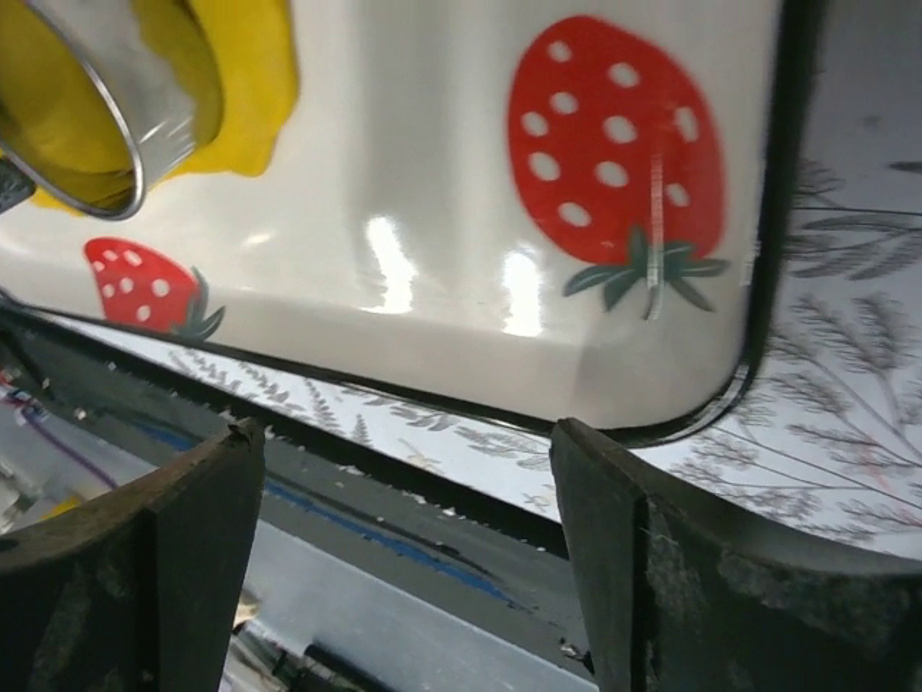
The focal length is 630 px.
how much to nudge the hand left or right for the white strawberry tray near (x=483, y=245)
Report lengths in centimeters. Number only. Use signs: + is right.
2
